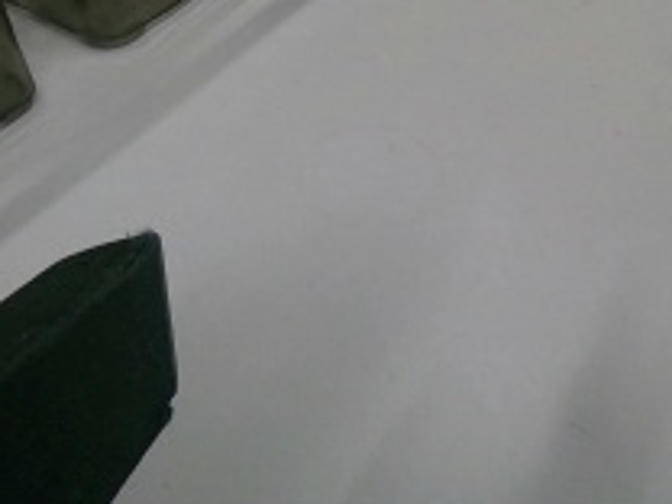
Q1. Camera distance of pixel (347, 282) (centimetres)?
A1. 17.2

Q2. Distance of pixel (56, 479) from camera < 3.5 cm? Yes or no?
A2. No.

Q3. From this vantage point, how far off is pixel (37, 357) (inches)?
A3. 2.7

